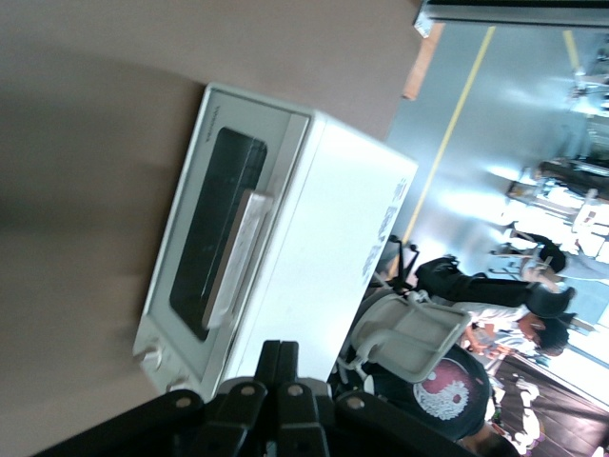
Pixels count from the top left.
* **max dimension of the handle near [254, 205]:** 131 mm
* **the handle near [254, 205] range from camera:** 314 mm
